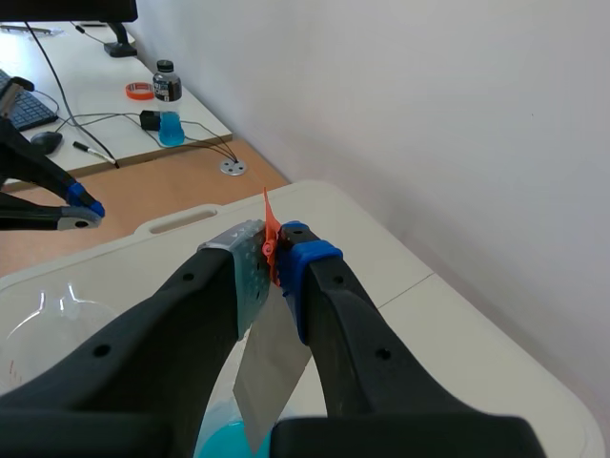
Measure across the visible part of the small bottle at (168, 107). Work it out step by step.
Real size ~ 22.5 cm
Opposite edges: (166, 60), (171, 145)
Apparent size = sqrt((171 - 166)**2 + (145 - 60)**2) = 85 px
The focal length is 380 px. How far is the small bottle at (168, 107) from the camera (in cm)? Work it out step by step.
Depth = focal length * real size / apparent size = 380 * 22.5 / 85 = 100.6 cm
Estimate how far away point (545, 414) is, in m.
0.42
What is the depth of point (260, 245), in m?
0.12
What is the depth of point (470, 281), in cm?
67.4
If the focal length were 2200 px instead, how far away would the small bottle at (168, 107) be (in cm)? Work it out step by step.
Depth = focal length * real size / apparent size = 2200 * 22.5 / 85 = 582.4 cm
